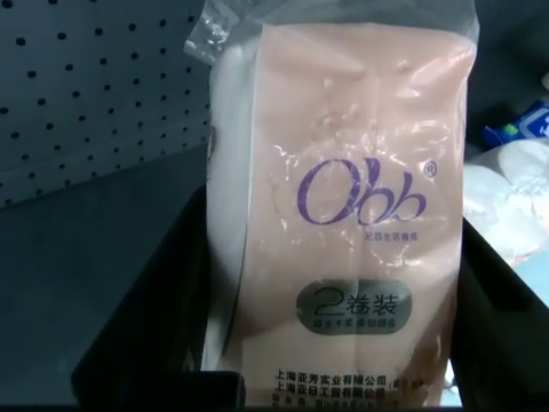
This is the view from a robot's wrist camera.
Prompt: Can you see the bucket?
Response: Nope

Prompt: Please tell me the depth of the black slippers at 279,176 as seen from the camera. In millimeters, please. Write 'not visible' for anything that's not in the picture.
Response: not visible

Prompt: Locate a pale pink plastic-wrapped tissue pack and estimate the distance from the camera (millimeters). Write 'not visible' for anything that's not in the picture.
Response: 348,206, 85 millimeters

